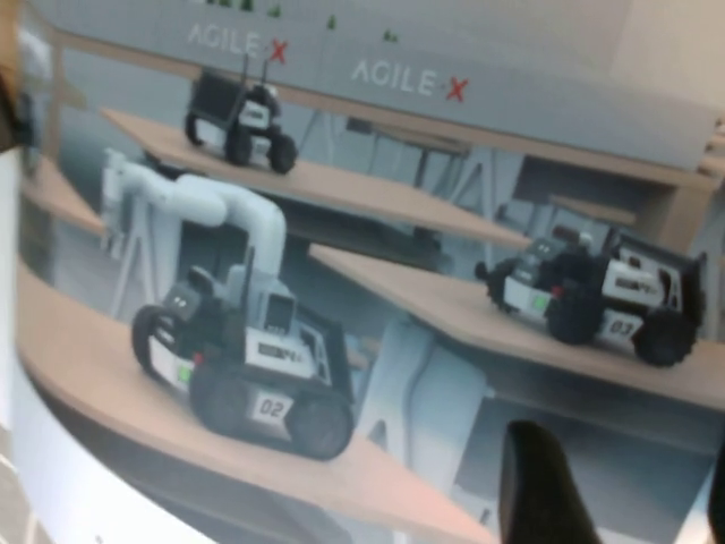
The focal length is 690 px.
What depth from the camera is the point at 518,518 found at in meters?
0.083

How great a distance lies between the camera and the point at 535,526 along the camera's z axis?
81 mm

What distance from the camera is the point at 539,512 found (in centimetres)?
8.4

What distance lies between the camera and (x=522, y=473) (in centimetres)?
9.4

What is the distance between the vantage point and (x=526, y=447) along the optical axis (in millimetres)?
102

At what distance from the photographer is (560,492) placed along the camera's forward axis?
89 mm

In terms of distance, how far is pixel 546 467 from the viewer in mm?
95
